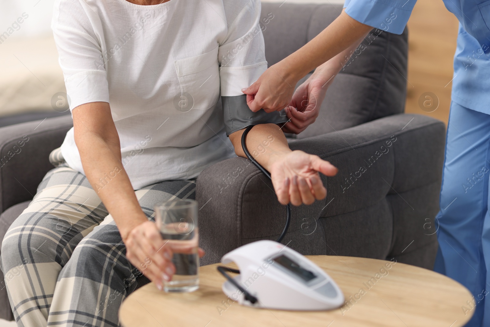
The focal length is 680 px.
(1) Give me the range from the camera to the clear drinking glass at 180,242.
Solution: The clear drinking glass at 180,242 has a depth from the camera of 0.893m.
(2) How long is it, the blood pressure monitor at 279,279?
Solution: Taking its longest dimension, the blood pressure monitor at 279,279 measures about 0.165m.
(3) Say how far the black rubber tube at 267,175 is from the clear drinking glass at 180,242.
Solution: The segment joining the black rubber tube at 267,175 and the clear drinking glass at 180,242 has a length of 0.247m.
